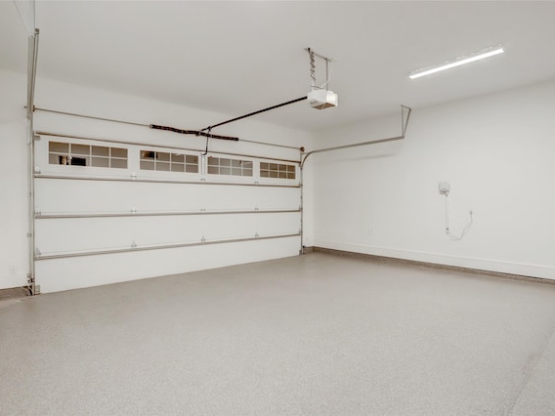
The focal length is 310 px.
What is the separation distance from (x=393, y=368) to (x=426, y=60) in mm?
3390

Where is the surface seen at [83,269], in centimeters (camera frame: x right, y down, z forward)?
(-277, 87, 462)

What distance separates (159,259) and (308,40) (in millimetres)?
4022

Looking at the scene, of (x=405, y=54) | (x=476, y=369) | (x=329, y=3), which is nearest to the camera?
(x=476, y=369)

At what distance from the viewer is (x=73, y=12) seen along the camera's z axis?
2.87 metres

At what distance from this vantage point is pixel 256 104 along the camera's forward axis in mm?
5526

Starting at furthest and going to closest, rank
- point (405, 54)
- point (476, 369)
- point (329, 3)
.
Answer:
point (405, 54) > point (329, 3) > point (476, 369)

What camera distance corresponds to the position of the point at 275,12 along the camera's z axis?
2.78m

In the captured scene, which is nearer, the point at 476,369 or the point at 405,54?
the point at 476,369

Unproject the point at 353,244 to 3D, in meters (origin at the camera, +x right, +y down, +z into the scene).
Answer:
(1.67, 0.81, 6.83)

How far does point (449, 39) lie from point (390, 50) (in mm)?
594

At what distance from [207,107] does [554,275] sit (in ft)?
19.7

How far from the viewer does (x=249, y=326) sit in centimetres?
304

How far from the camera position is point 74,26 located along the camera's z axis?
3113 millimetres

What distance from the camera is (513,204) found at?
4578mm

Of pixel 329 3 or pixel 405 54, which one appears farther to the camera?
pixel 405 54

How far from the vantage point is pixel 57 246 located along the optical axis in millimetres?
4441

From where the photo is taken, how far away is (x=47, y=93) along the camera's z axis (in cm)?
441

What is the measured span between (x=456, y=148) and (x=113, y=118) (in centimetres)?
555

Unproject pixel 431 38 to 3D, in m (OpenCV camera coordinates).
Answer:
(1.59, -1.75, 3.17)

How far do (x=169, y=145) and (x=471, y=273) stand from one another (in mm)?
5469

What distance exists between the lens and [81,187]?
462cm

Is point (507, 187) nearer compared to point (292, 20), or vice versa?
point (292, 20)
